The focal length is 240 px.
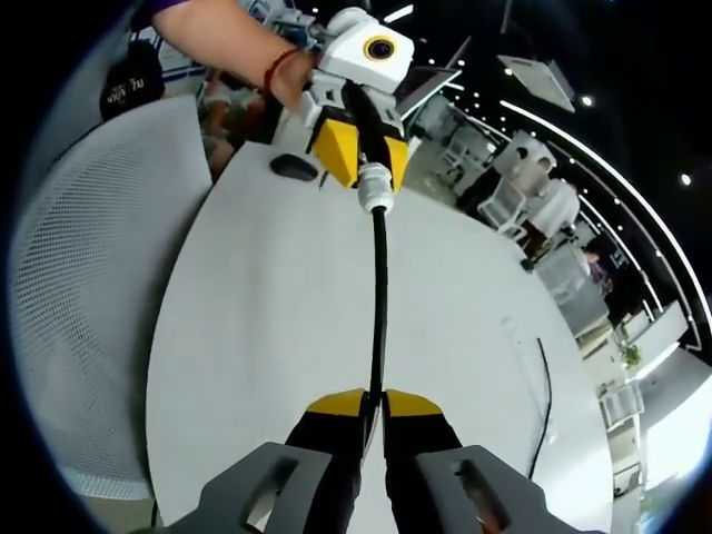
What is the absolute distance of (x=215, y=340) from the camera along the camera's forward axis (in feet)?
0.595

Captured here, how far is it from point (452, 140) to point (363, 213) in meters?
4.732

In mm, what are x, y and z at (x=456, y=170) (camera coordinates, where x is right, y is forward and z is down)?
(1738, 3964, -2050)

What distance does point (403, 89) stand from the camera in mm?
539

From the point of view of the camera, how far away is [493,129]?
12.132 feet

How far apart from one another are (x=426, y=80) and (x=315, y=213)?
509 mm

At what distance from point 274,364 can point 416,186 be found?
3.322 metres

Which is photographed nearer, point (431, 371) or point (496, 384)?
point (431, 371)

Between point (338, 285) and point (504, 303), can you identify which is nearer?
point (338, 285)

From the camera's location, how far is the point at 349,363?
0.236 meters

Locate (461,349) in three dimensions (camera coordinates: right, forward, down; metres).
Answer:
(0.144, 0.325, 0.110)

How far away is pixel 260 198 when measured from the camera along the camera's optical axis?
340mm

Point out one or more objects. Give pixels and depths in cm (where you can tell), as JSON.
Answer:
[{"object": "cable", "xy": [378, 300]}, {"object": "gland", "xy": [374, 190], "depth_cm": 11.8}]

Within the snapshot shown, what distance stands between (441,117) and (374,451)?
551.8 centimetres

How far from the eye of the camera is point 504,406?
0.938 ft

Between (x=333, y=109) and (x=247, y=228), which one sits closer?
(x=333, y=109)

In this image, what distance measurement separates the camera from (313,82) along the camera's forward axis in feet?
0.457

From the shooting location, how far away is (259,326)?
215 mm
